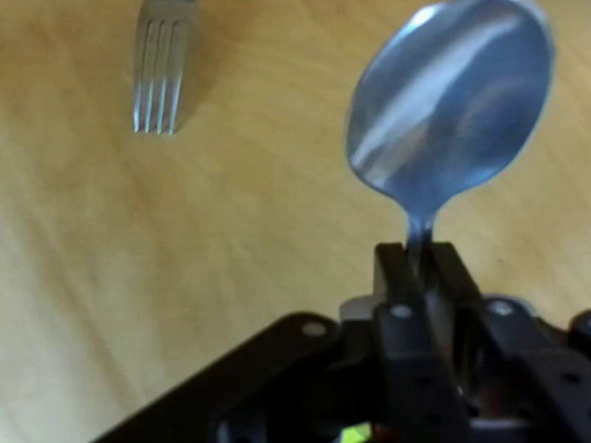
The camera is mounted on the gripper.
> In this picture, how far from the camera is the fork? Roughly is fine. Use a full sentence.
The z-distance from the camera to the fork is 310 millimetres.
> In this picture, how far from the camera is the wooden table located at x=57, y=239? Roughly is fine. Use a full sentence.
The z-distance from the camera to the wooden table is 304 millimetres.
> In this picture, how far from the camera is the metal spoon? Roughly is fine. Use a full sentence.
The z-distance from the camera to the metal spoon is 139 millimetres.
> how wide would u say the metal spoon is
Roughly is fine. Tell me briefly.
The metal spoon is approximately 54 millimetres in width.
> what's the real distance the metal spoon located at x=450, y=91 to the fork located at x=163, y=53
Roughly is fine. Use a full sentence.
As the crow flies, the metal spoon to the fork is 207 millimetres.
